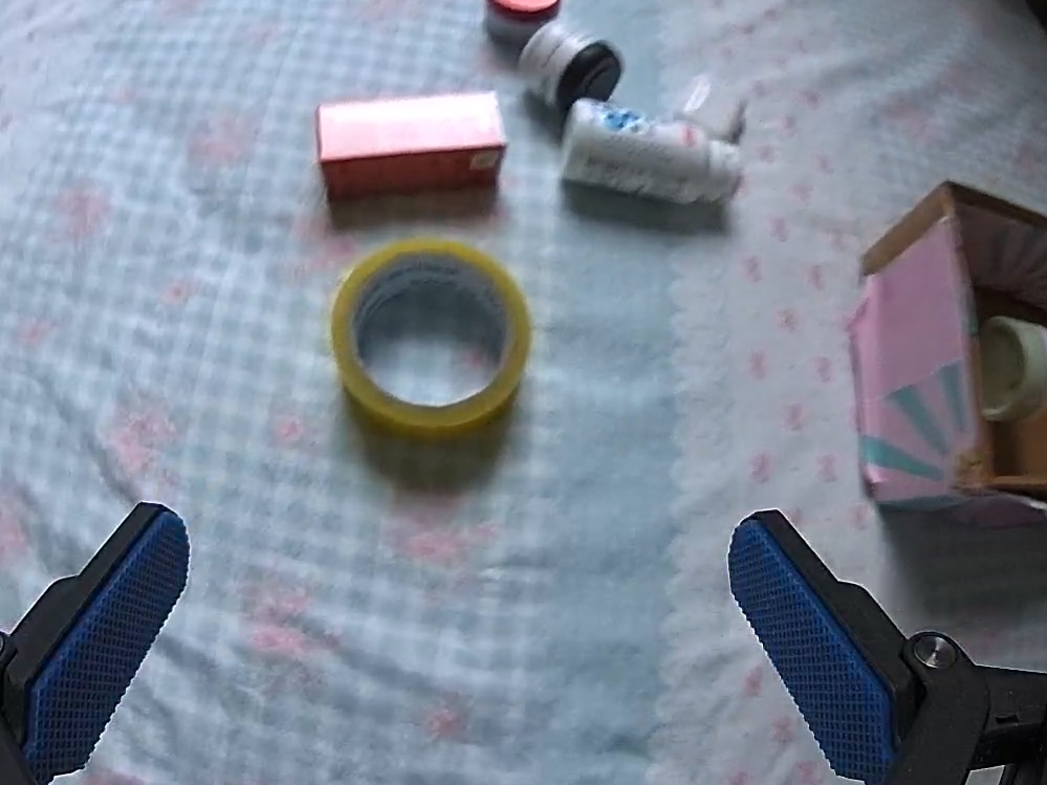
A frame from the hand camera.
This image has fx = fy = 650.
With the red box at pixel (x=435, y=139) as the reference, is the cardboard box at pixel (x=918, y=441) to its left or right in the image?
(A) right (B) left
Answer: A
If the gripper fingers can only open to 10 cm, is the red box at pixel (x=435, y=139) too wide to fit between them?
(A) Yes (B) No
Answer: B
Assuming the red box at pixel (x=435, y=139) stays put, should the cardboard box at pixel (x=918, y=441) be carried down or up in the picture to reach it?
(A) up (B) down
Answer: A
